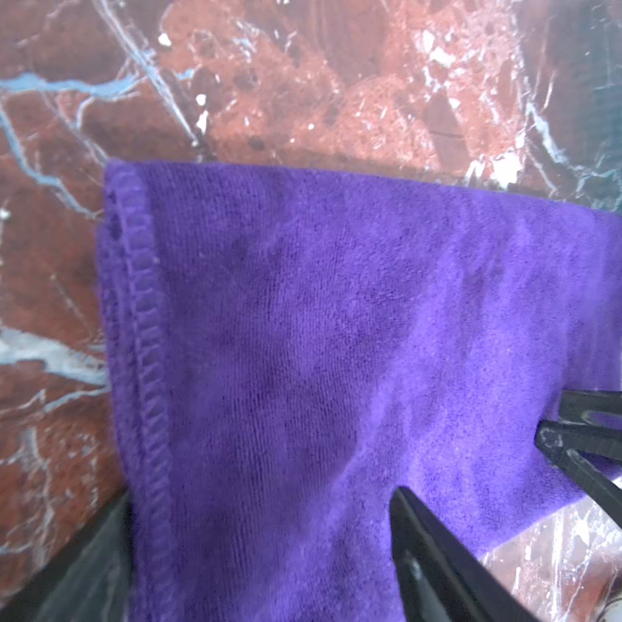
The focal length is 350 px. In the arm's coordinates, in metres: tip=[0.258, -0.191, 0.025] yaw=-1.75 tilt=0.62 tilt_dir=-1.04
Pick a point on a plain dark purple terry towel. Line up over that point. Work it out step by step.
Plain dark purple terry towel: pixel (355, 329)
Spot straight below the gripper: (250, 501)
Error right in the picture ≈ 0.039 m
Error up in the picture ≈ 0.043 m
Picture right, in the arm's axes = (cos(yaw), sin(yaw)) = (cos(-1.75), sin(-1.75)) = (-0.178, -0.984)
Picture up, in the arm's axes = (-sin(yaw), cos(yaw)) = (0.984, -0.178)
Move = error right × picture right + error up × picture up = 0.039 × (-0.178, -0.984) + 0.043 × (0.984, -0.178) = (0.035, -0.046) m
Goal = tip + move = (0.258, -0.191) + (0.035, -0.046) = (0.293, -0.237) m
Distance to move = √(0.035² + (-0.046)²) = 0.058 m
Lined up before the move (within 0.02 m)? 0.058 ≥ 0.02, so no
